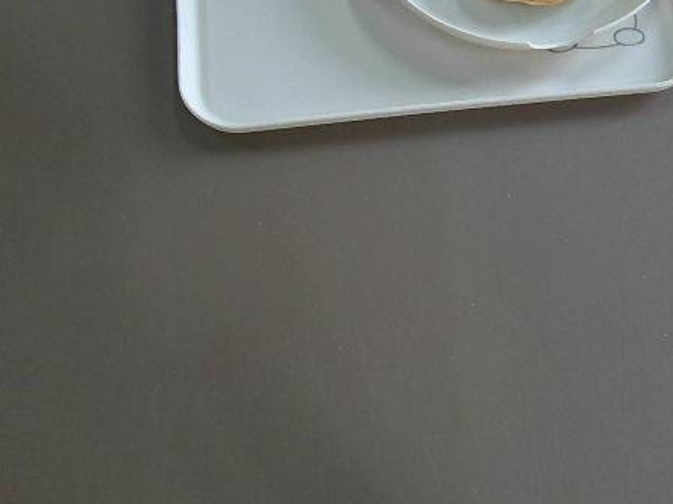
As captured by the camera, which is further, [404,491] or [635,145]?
[635,145]

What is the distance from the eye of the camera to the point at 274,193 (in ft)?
1.325

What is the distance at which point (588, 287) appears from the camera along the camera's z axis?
1.228 feet

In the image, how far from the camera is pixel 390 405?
0.365m

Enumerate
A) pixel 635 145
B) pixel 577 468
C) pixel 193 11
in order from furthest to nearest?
pixel 193 11, pixel 635 145, pixel 577 468

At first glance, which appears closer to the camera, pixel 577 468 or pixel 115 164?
pixel 577 468

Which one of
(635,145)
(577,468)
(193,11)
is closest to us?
(577,468)

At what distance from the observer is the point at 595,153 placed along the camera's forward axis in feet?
1.298

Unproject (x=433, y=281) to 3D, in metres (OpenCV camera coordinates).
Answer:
(0.053, 0.016, 0.382)

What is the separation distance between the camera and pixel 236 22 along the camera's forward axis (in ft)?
1.427

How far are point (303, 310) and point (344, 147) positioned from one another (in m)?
0.098

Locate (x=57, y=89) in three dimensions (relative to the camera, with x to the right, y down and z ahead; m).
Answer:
(-0.164, -0.096, 0.433)

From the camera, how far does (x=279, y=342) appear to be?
37.9 cm

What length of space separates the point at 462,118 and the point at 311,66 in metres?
0.094

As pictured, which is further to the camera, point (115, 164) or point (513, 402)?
point (115, 164)

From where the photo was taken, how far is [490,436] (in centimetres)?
35.7

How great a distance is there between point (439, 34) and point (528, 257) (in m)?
0.145

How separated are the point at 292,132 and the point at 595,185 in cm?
17.4

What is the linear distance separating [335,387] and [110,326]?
125 millimetres

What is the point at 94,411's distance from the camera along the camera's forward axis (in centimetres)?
37.7

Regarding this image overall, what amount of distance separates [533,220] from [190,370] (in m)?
0.202

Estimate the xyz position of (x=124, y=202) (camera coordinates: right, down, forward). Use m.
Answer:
(-0.118, -0.028, 0.409)

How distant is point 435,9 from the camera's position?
42.3cm
